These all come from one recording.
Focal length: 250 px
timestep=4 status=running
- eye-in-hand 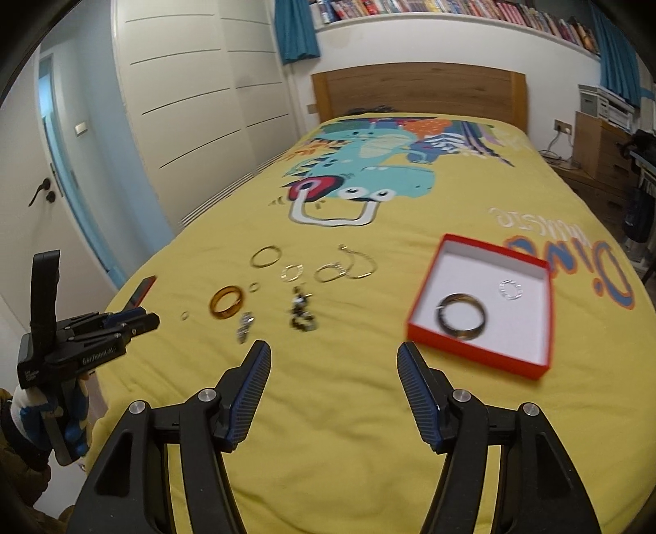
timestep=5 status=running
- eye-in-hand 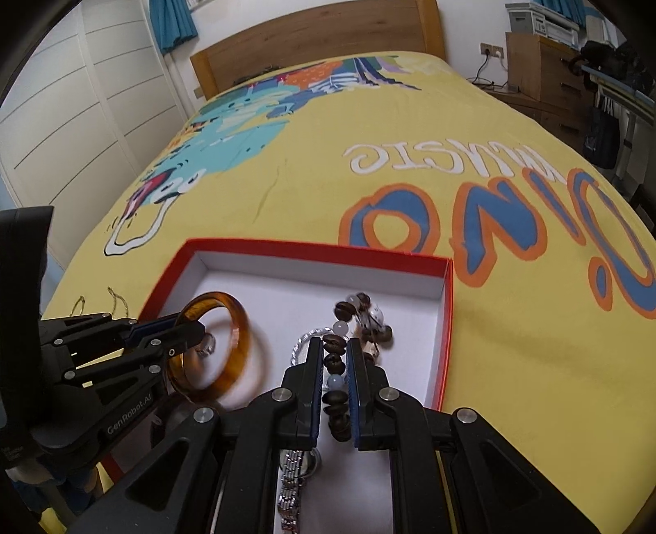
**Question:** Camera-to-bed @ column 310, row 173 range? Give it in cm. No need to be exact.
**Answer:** The depth is 28 cm.

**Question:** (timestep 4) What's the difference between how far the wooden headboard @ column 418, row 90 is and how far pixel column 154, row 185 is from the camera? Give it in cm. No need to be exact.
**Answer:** My estimate is 42 cm.

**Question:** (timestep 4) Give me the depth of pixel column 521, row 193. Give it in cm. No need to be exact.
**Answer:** Approximately 58 cm.

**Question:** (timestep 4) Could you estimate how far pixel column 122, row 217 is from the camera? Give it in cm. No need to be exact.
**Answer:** Depth: 114 cm.

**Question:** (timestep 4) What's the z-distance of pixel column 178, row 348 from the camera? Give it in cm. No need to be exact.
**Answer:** I'd estimate 39 cm.

